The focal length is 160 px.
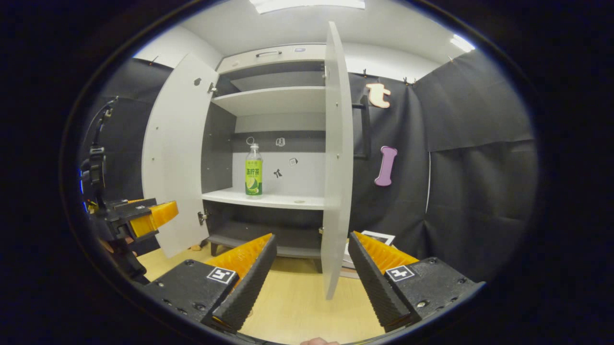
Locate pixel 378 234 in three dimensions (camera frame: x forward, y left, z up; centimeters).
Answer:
(68.9, -36.9, -34.7)

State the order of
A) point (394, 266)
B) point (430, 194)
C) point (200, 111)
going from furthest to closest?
point (430, 194), point (200, 111), point (394, 266)

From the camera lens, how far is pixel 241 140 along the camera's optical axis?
69.9cm

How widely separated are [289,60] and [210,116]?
403 mm

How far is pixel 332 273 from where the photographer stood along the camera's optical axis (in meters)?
0.205

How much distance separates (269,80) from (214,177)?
0.566 meters

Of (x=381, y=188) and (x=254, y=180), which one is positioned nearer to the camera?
(x=254, y=180)

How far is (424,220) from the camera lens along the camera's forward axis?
0.849 m

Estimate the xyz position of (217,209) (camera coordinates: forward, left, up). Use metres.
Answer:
(0.574, 0.396, -0.167)

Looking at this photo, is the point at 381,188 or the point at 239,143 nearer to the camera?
the point at 239,143

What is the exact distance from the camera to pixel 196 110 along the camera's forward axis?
39.2 cm

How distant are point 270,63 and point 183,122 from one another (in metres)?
0.414

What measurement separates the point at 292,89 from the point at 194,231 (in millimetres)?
679

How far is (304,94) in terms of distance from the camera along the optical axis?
1.620ft

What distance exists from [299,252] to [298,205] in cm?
23.5

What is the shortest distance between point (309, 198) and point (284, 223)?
12.77 inches

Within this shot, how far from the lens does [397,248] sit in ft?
3.029

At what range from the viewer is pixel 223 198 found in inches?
19.01

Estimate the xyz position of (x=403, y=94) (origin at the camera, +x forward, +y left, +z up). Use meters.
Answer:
(0.864, -0.747, 0.722)

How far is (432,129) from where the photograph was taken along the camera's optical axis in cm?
75.9

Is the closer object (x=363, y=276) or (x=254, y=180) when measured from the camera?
(x=363, y=276)

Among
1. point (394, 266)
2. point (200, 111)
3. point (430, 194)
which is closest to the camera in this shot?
point (394, 266)

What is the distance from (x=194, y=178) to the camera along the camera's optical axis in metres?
0.444
